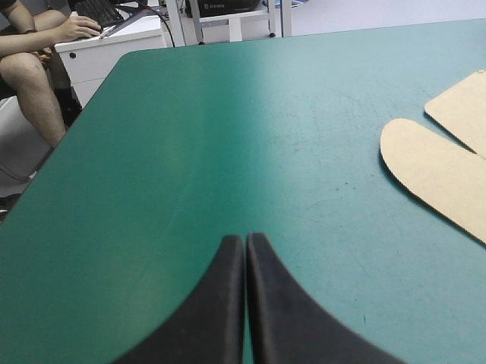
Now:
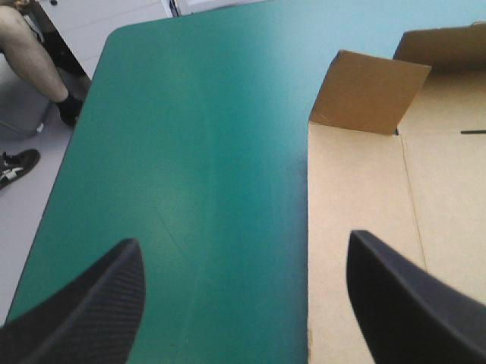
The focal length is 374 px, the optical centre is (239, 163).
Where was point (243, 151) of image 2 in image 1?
[230, 125]
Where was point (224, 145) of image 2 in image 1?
[214, 122]
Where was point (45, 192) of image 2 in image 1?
hidden
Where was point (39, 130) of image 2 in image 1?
[31, 176]
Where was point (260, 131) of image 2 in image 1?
[247, 113]
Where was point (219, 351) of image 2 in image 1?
[194, 250]
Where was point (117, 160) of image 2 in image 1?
[118, 128]
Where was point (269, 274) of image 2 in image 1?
[245, 201]
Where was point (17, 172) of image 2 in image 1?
[1, 212]
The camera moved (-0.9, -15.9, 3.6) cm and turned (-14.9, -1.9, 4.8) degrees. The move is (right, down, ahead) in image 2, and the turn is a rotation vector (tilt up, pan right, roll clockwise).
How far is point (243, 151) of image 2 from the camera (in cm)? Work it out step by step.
Match in image 1: (230, 125)
Lens distortion: small
With the camera's turn undone = (230, 125) rotated by (14.9, 1.9, -4.8) degrees = (235, 22)
Shift in y = 22 − 151 = -129 px
Pixels from centre = 22 − 163 = -141 px
Depth = (focal length × move down − pixels from centre × move ahead) ÷ shift = (374 × (-15.9) − (-141) × 3.6) ÷ (-129) = (-5946.6 − (-507.6)) ÷ (-129) = -5439 ÷ (-129) = 42.2 cm
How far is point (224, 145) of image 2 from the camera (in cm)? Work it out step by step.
Match in image 1: (214, 122)
Lens distortion: small
With the camera's turn undone = (214, 122) rotated by (14.9, 1.9, -4.8) degrees = (217, 20)
Shift in y = 20 − 145 = -125 px
Pixels from centre = 20 − 163 = -143 px
Depth = (focal length × move down − pixels from centre × move ahead) ÷ shift = (374 × (-15.9) − (-143) × 3.6) ÷ (-125) = (-5946.6 − (-514.8)) ÷ (-125) = -5431.8 ÷ (-125) = 43.5 cm
